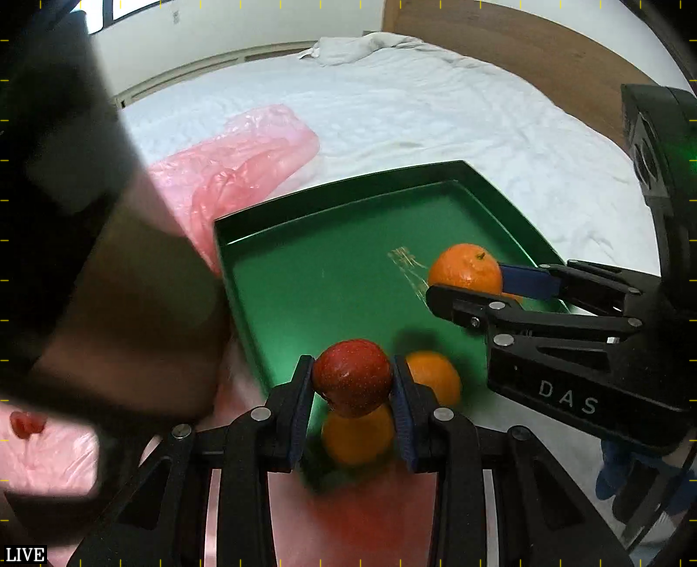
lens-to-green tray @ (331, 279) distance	218 mm
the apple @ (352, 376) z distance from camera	100 mm
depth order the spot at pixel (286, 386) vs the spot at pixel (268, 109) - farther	the spot at pixel (268, 109)
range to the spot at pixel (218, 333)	154 mm
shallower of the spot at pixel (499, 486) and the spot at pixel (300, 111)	the spot at pixel (499, 486)
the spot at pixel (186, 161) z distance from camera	281 mm
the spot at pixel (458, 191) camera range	301 mm
